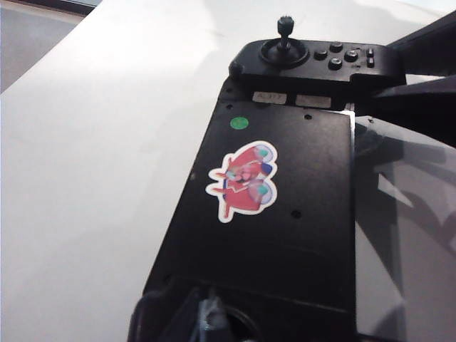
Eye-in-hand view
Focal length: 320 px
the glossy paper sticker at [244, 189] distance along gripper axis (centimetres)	7
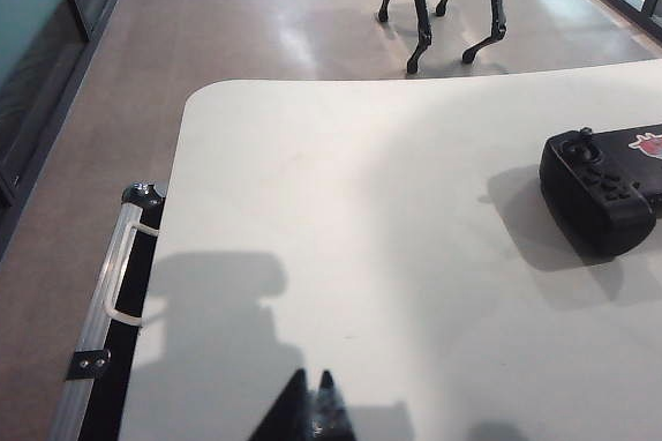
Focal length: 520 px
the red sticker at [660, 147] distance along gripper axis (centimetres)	32
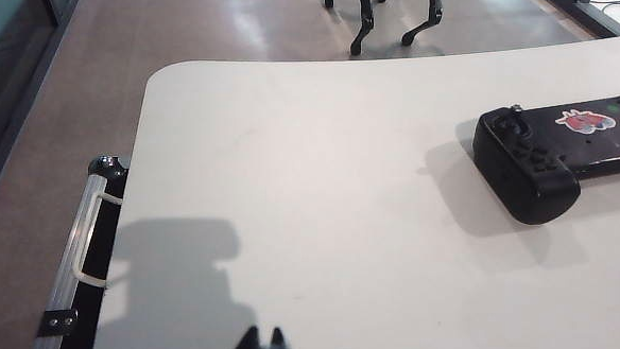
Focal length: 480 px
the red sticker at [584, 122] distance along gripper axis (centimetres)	32
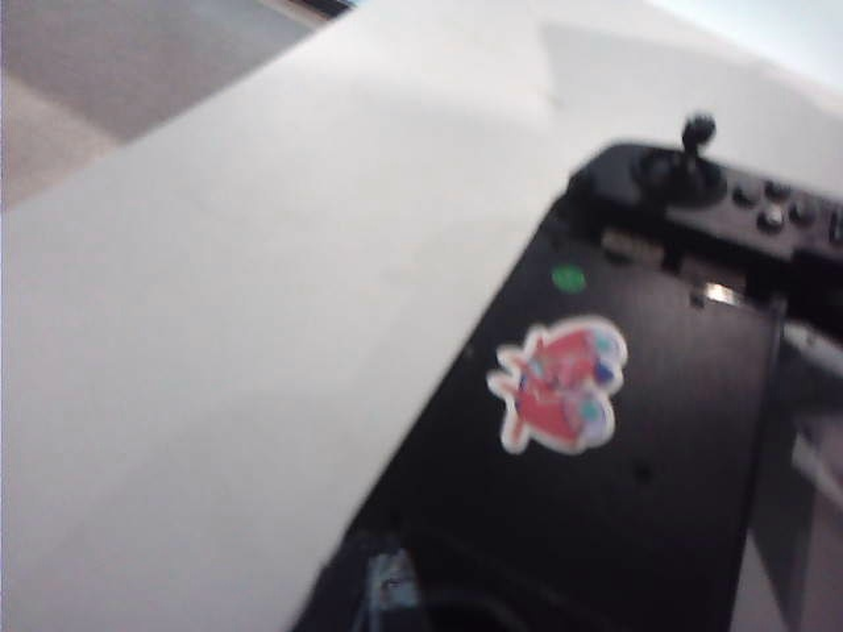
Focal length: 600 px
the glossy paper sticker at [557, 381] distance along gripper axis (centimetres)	7
